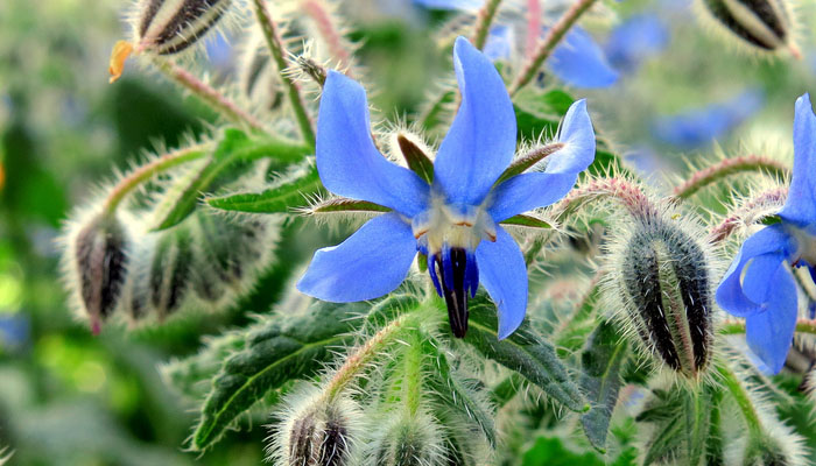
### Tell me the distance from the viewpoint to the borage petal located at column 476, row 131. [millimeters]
It's roughly 105 mm from the lens.

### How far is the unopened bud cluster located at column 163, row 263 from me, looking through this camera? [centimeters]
About 15.0 cm.

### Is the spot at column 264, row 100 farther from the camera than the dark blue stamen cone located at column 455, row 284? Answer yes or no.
Yes

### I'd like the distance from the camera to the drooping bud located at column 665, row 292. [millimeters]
Approximately 112 mm.

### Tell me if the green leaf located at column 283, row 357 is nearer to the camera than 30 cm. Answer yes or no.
Yes

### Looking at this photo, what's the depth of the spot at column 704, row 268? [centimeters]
Close to 11.3 cm.

